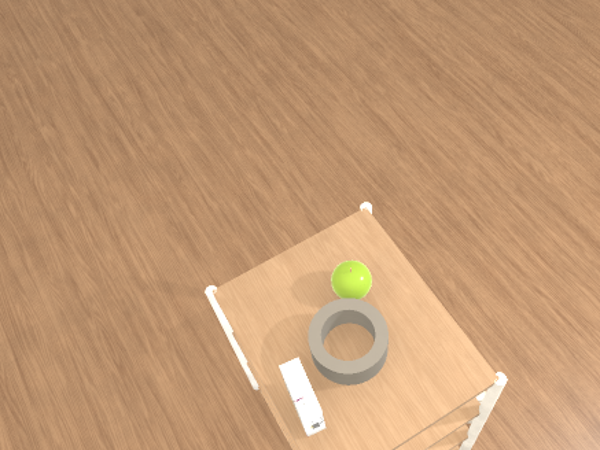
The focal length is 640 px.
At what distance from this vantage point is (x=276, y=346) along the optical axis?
3.112 ft

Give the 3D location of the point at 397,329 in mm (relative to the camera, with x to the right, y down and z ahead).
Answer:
(144, 155, 943)

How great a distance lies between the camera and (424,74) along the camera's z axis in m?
1.83

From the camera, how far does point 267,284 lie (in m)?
1.00

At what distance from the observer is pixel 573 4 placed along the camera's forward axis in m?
1.93

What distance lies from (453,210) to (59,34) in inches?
53.66

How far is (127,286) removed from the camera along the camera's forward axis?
5.116ft

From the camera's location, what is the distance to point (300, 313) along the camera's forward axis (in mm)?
973

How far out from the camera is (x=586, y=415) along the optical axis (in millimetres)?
1291

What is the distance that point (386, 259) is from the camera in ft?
3.30

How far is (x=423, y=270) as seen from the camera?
59.11 inches

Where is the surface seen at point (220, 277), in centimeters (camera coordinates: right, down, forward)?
(-18.9, 12.6, 154.6)

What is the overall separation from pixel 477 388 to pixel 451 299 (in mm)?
582

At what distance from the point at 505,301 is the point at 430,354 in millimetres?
592

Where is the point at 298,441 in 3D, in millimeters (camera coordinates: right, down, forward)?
(-1, 292, 873)
